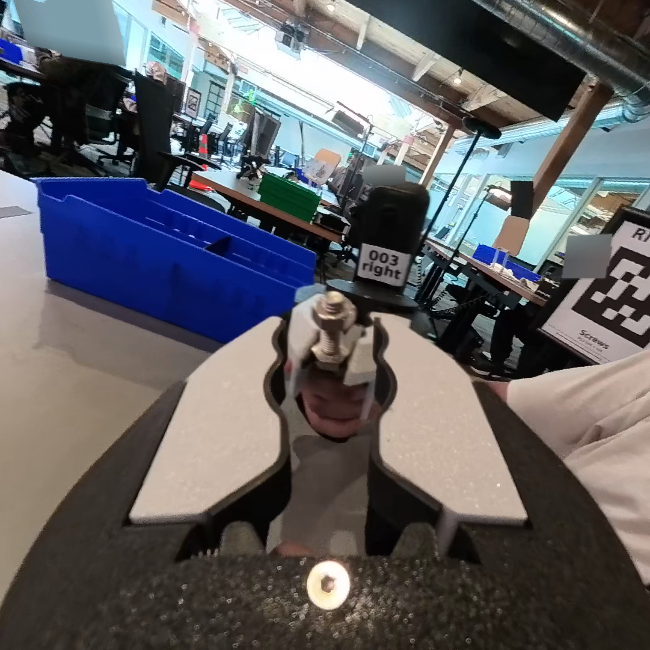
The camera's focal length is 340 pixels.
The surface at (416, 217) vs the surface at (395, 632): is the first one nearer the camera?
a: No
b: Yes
a
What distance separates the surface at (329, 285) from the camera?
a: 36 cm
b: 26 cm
b
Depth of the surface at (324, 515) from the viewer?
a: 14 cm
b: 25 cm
b
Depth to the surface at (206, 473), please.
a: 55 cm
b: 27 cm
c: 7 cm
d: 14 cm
c
